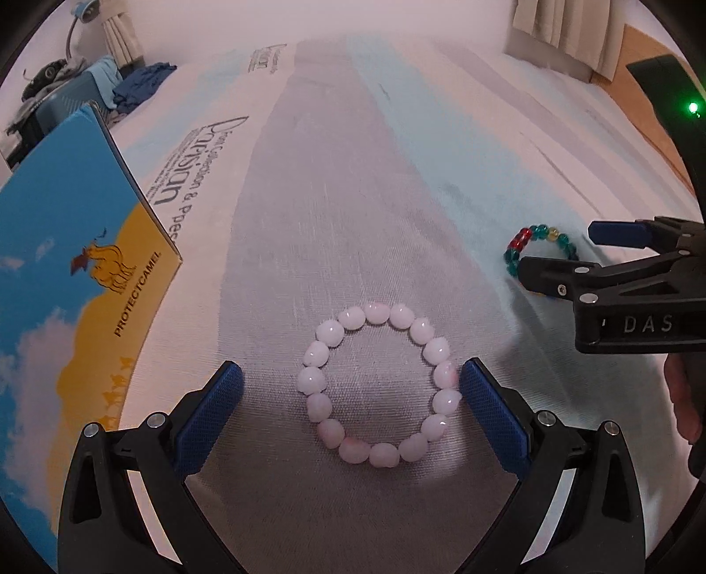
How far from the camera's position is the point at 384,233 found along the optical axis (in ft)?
0.532

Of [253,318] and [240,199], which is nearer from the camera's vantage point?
[253,318]

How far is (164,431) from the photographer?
0.187ft

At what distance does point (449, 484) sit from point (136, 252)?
18.6 cm

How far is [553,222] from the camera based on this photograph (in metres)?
0.173

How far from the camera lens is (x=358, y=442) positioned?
9.7cm

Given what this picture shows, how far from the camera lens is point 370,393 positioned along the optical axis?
11.0 centimetres

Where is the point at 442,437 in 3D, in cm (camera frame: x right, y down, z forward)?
(3.9, 6.3, 9.8)

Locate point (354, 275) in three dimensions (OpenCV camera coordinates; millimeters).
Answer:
(2, -8, 144)

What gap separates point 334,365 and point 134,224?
12.4 cm

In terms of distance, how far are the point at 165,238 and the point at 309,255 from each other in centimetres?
8.9

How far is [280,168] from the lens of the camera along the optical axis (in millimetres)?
209

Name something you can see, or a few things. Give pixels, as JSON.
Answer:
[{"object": "pink bead bracelet", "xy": [379, 385]}]

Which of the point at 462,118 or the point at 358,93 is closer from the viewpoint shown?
the point at 462,118

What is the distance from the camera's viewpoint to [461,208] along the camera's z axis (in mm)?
178

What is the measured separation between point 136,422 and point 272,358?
0.088 meters

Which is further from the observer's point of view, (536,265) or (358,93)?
(358,93)

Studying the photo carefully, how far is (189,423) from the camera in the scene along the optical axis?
2.54 inches
